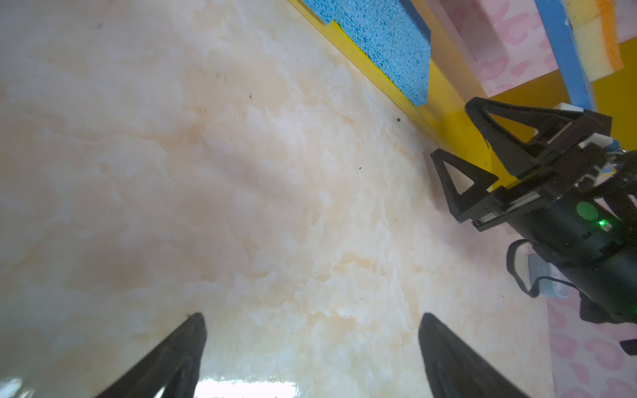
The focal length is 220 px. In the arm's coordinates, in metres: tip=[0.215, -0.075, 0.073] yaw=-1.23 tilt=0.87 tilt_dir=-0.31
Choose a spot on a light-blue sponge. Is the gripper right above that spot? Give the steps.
Light-blue sponge: pixel (386, 27)
Where the gripper would land: (248, 298)
Error right in the picture: about 0.132 m
Error up in the picture: about 0.252 m
Picture right, in the arm's axes = (cos(yaw), sin(yaw)) = (cos(-1.23), sin(-1.23)) = (0.334, -0.942)
Picture up, in the arm's axes = (-sin(yaw), cos(yaw)) = (0.942, 0.334)
Move = error right * picture right + error up * picture up = 0.132 * (0.334, -0.942) + 0.252 * (0.942, 0.334) = (0.281, -0.040) m
Goal = tip + move = (0.215, -0.075) + (0.281, -0.040) = (0.496, -0.115) m
Length of the move = sqrt(0.281^2 + (-0.040)^2) = 0.284 m
Lined up (within 0.02 m)? 0.284 >= 0.02, so no
